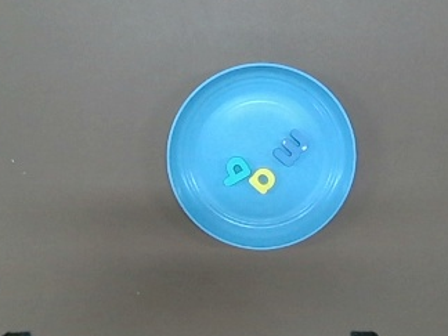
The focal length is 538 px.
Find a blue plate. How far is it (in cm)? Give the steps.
Pixel: (252, 101)
Edges: (166, 156), (356, 156)
Apparent span = 356 − 166 = 190 px
Actual span ≈ 19.7 cm
Depth = focal length × actual span / apparent span = 538 × 19.7 / 190 = 55.8 cm
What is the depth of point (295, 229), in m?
0.570
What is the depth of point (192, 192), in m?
0.571
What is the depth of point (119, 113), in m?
0.579
